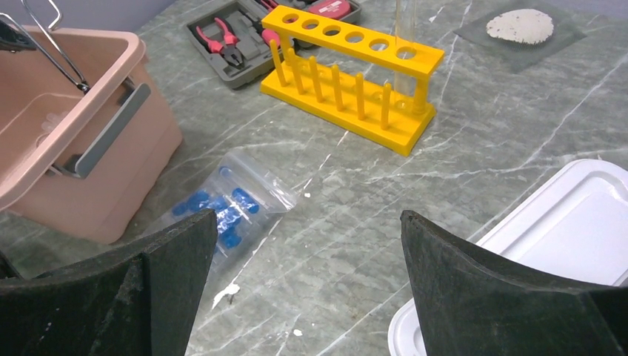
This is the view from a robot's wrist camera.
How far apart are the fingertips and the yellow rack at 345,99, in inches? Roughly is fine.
11

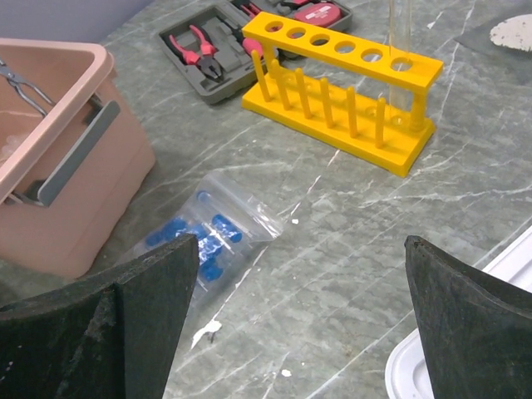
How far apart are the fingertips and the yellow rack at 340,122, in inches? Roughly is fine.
11

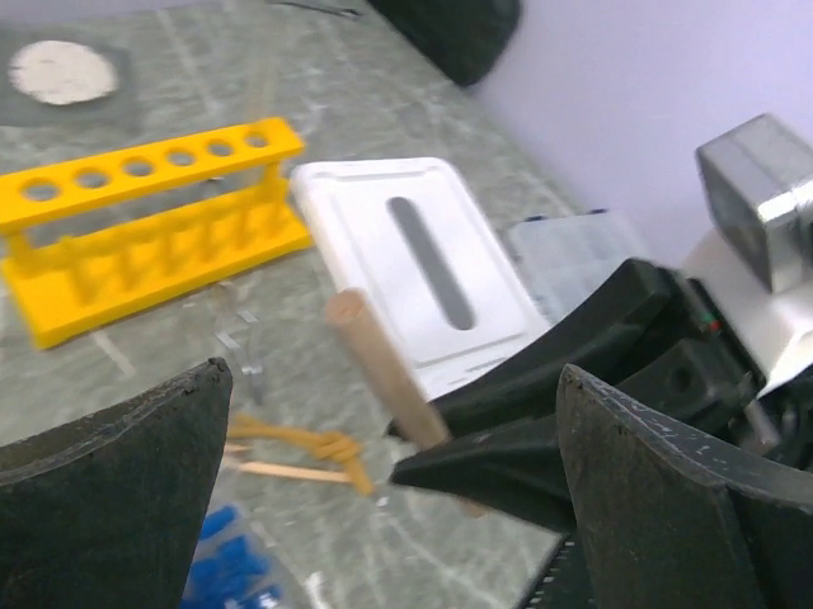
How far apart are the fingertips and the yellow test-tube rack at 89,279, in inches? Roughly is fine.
14

